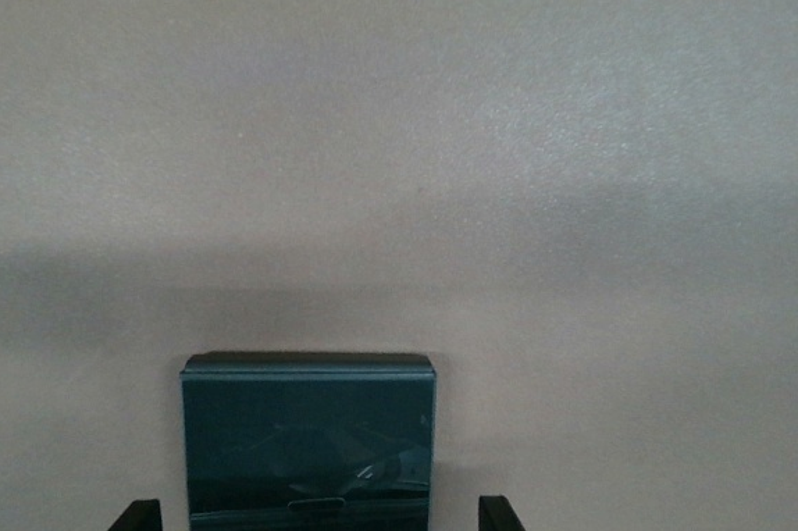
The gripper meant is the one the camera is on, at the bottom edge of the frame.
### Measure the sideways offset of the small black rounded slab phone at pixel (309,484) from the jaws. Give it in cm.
Left by 0.3 centimetres

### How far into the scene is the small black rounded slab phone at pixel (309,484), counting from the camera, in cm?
About 15.6 centimetres

